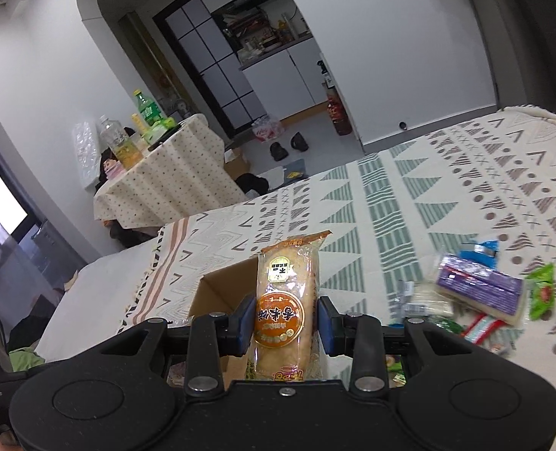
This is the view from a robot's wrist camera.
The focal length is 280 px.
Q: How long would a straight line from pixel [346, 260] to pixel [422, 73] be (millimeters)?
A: Looks like 1317mm.
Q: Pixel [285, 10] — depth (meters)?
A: Around 2.312m.
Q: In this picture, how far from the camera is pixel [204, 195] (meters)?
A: I'd say 0.974m.
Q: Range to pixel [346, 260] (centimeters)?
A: Pixel [346, 260] sits about 43.0cm away.
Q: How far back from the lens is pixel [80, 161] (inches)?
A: About 57.9in.
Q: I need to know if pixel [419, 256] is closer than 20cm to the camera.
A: No.
